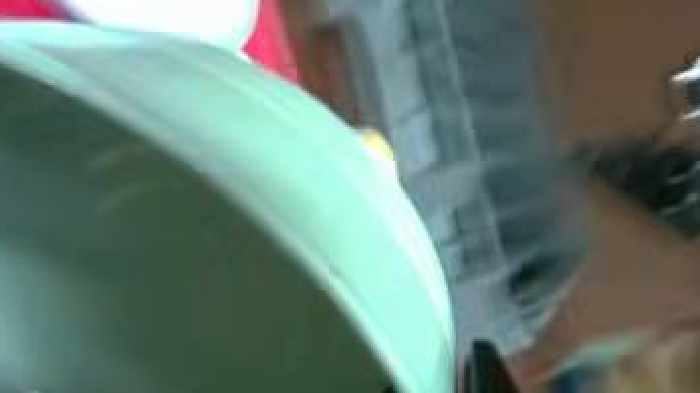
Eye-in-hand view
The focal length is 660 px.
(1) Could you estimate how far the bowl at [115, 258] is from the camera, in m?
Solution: 0.133m.
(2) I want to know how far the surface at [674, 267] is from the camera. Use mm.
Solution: 992mm.
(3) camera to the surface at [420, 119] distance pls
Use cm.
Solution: 55.1cm.
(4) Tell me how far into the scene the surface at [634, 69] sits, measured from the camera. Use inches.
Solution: 37.2in.
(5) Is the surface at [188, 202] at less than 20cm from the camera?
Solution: Yes.
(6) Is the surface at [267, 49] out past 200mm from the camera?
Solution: Yes.
